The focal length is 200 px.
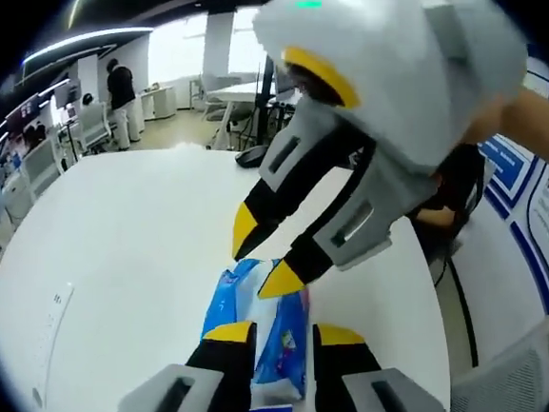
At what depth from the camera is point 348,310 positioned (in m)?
0.206

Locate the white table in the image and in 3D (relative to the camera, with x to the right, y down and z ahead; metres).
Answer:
(114,259), at (-0.250, 0.072, 0.230)

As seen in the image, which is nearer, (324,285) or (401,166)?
(401,166)

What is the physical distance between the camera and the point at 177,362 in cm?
14.3

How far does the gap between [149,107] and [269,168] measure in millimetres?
4398

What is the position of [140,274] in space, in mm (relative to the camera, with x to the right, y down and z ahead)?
(-187, 87, 220)

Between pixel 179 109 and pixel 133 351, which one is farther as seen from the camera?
pixel 179 109

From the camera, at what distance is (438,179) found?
62 mm

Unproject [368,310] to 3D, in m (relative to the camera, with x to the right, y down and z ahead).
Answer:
(0.118, 0.128, 0.205)

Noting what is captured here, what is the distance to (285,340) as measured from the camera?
0.441 feet

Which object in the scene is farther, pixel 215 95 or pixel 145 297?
pixel 215 95

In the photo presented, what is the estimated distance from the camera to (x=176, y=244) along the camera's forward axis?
0.879 feet

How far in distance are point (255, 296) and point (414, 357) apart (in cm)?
21.7

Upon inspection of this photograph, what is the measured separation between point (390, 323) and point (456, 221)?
2.398ft

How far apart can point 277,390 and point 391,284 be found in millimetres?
213

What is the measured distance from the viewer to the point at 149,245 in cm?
26.0

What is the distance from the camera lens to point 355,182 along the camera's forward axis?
90 mm

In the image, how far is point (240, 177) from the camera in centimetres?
41.6
